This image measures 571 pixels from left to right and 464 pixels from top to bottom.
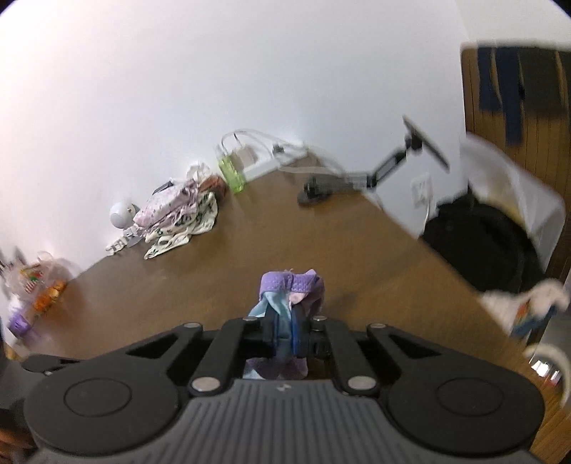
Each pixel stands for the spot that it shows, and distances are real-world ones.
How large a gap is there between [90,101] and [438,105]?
1.07 metres

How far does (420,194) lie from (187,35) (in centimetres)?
87.2

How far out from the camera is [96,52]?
0.47 meters

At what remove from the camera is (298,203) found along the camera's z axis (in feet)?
1.44

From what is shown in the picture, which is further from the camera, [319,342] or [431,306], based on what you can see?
[431,306]

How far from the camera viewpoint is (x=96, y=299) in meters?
0.49

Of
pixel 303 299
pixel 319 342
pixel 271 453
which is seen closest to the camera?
pixel 271 453

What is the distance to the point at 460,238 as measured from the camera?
1.432 feet

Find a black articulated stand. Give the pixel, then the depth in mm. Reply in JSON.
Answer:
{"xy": [372, 180], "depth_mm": 378}

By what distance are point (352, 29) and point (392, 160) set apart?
0.51 m

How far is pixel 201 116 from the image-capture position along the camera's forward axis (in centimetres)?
63.1

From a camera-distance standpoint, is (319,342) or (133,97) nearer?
(319,342)

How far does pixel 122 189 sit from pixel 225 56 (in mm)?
485

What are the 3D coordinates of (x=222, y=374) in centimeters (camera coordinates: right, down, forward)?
(-1.6, 3.4, 6.1)

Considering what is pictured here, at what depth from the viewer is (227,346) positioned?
7.8 centimetres

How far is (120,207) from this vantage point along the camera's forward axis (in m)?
0.66

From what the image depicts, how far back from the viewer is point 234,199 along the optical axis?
603 millimetres

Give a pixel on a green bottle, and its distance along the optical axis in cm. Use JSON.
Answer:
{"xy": [232, 173], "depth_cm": 62.8}

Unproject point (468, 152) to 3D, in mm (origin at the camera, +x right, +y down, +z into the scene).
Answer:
(367, -181, 424)
